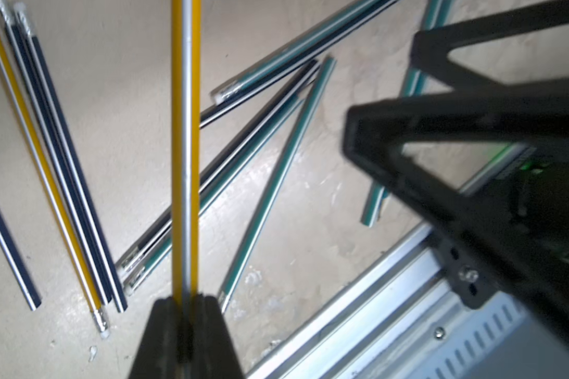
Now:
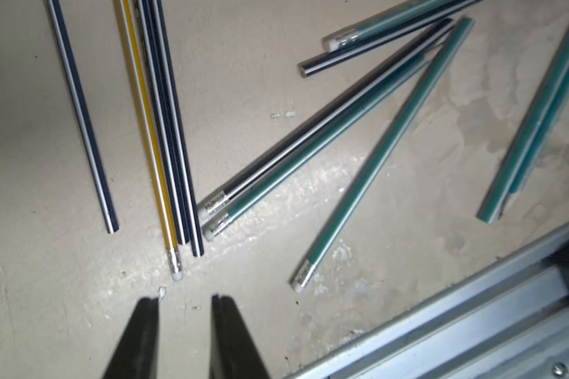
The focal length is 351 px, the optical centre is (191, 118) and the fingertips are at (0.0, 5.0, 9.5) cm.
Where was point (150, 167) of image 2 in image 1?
[64, 238]
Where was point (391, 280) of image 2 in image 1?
[298, 291]
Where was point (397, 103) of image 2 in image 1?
[283, 139]
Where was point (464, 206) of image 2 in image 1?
[349, 216]
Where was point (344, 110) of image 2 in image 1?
[238, 153]
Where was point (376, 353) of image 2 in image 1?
[296, 354]
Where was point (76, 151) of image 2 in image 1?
out of view
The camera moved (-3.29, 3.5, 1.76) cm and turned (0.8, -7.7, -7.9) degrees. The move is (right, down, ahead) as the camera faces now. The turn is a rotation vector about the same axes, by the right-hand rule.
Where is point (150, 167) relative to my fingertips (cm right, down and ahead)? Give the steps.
In image 1: (64, 238)
Lens distortion: small, but non-square pixels can throw off triangulation
Estimated depth ≈ 20.1 cm
Right of the camera ≈ -2.3 cm
Down from the camera ≈ 2.6 cm
From the fingertips = (right, down, depth) − fingertips = (-2.3, 2.6, 20.1) − (0.0, 5.0, 9.5) = (-2.3, -2.4, 10.6) cm
Is that point where the fingertips would close? no
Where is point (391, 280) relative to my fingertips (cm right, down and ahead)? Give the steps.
In image 1: (298, 291)
Lens distortion: small
Without the rotation = (298, 291) rotated by (-0.8, 7.7, 7.9) degrees = (326, 323)
Disparity in x = 326 − 391 = -65 px
Pixels from centre = 326 − 191 = 135 px
Depth = (focal length × move right − pixels from centre × move ahead) / disparity = (351 × (-3.29) − 135 × 1.76) / (-65) = (-1154.79 − 237.6) / (-65) = -1392.39 / (-65) = 21.4 cm
Right of the camera ≈ 12.3 cm
Down from the camera ≈ 9.3 cm
From the fingertips = (right, down, depth) − fingertips = (12.3, 9.3, 21.4) − (0.0, 5.0, 9.5) = (12.3, 4.3, 11.9) cm
Is that point where the fingertips would close? no
